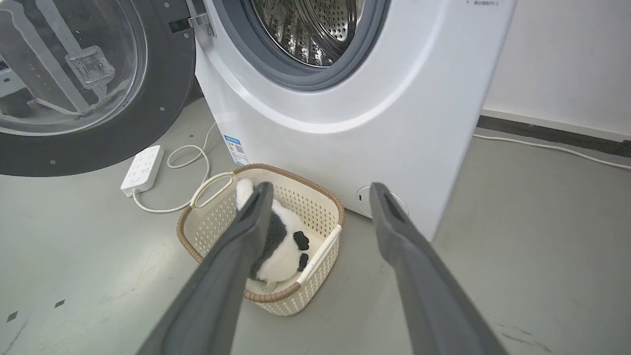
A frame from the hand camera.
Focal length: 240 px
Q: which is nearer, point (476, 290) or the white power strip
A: Point (476, 290)
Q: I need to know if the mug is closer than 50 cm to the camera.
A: I don't see the mug anywhere in the frame.
